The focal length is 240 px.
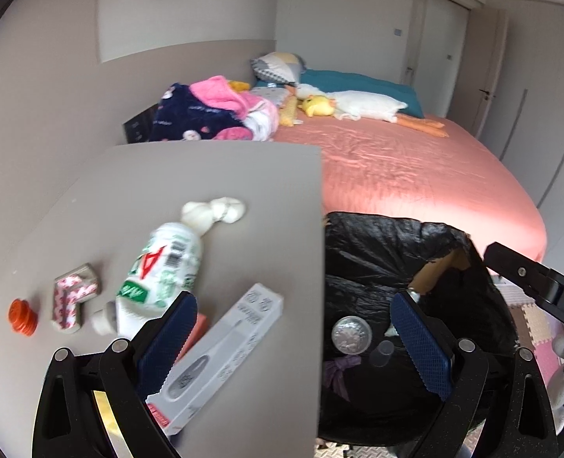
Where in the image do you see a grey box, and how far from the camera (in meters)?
[231, 343], 0.155 meters

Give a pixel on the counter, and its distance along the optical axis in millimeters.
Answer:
(215, 178), 347 millimeters

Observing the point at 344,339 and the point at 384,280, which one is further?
the point at 384,280

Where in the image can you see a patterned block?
[73, 296]

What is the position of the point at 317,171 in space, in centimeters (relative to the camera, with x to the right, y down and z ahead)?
(5.5, -9.0, 36.9)

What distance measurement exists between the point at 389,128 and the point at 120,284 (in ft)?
5.13

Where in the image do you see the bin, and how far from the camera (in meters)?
[372,257], 0.473 meters

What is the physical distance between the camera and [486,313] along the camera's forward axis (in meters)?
0.29

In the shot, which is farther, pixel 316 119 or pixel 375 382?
pixel 316 119

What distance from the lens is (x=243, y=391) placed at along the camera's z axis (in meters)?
0.15

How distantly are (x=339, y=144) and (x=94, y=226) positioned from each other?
1059 millimetres

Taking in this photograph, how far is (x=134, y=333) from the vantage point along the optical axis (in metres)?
0.14

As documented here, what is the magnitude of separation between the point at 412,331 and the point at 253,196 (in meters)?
0.27

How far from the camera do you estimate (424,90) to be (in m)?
3.11

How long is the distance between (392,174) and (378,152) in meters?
0.20

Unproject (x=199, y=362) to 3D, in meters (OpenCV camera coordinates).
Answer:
(-0.058, 0.090, 0.141)

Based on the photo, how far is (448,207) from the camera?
2.650 feet

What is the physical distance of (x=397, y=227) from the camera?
429mm

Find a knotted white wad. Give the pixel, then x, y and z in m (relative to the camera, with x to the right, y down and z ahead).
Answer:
[213,212], at (-0.077, -0.018, 0.264)

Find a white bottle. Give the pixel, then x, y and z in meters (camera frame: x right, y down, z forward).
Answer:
(164,277), at (-0.101, 0.041, 0.187)

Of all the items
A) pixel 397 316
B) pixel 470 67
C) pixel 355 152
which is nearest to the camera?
pixel 397 316

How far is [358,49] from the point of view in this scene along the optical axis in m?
2.14

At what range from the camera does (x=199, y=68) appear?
2.625 feet
